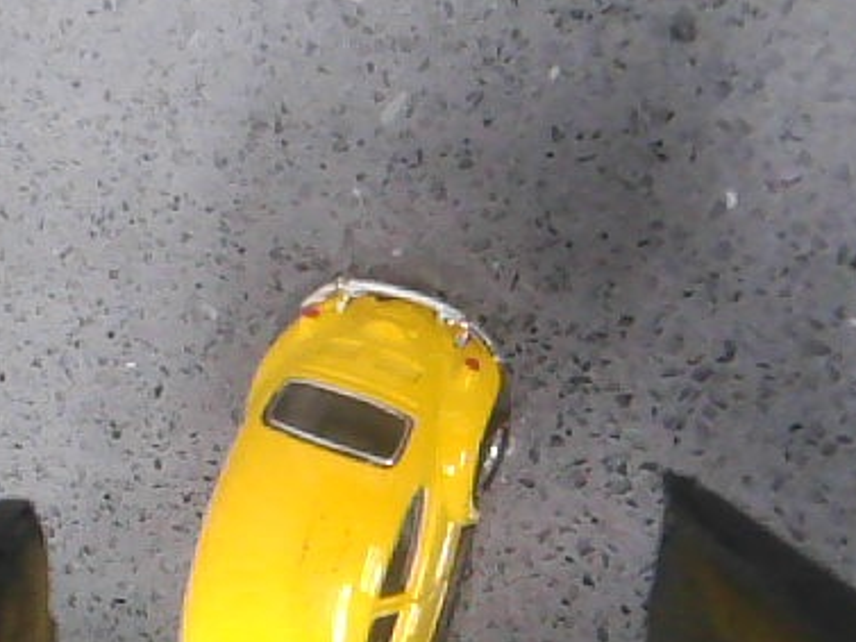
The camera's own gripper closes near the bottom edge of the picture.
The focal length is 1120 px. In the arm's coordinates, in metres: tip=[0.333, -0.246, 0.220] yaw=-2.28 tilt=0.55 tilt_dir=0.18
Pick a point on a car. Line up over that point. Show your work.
Car: pixel (371, 441)
Spot straight below the gripper: (558, 487)
Gap right in the image: about -0.025 m
Gap up in the image: about 0.009 m
Image right, in the arm's axes = (cos(yaw), sin(yaw)) = (cos(-2.28), sin(-2.28)) = (-0.651, -0.759)
Image up, in the arm's axes = (-sin(yaw), cos(yaw)) = (0.759, -0.651)
Move = gap right * image right + gap up * image up = -0.025 * (-0.651, -0.759) + 0.009 * (0.759, -0.651) = (0.023, 0.013) m
New position = tip + move = (0.333, -0.246) + (0.023, 0.013) = (0.356, -0.233) m
Length of the move = sqrt(0.023^2 + 0.013^2) = 0.026 m
Already lined up (within 0.02 m)? 0.026 >= 0.02, so no
